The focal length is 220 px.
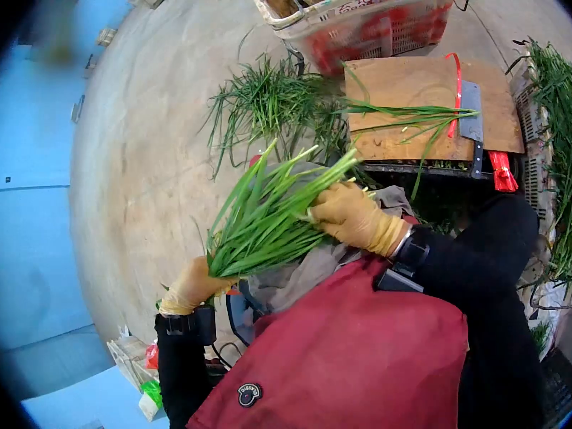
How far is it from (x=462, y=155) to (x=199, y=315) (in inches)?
25.46

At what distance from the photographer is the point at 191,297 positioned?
0.313m

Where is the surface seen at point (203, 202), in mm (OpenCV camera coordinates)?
(-426, -62, 1082)

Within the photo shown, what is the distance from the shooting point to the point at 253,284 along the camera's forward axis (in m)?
0.463

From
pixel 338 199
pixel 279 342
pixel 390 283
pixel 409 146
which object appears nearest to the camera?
pixel 279 342

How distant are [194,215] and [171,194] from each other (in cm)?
22.7

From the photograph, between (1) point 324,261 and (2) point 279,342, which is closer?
(2) point 279,342

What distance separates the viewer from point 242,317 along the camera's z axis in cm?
82.7

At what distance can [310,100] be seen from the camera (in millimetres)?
779

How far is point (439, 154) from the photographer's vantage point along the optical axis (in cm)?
42.1

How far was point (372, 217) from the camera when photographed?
11.41 inches

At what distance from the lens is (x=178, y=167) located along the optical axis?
3.688 feet

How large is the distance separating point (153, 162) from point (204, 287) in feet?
3.901

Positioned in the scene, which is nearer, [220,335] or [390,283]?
[390,283]

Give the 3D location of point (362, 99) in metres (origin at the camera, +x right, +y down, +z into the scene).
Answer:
(0.190, -0.296, 0.481)

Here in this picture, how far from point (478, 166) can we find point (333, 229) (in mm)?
401

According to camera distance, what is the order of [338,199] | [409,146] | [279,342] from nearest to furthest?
[279,342] < [338,199] < [409,146]

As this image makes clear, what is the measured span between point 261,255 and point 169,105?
1243 millimetres

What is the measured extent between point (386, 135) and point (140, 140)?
4.777 ft

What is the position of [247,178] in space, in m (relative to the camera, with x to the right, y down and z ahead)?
(-0.072, -0.067, 0.403)

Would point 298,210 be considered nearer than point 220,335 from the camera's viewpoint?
Yes

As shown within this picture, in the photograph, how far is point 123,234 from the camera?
1.400 m

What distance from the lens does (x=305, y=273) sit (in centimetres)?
34.0
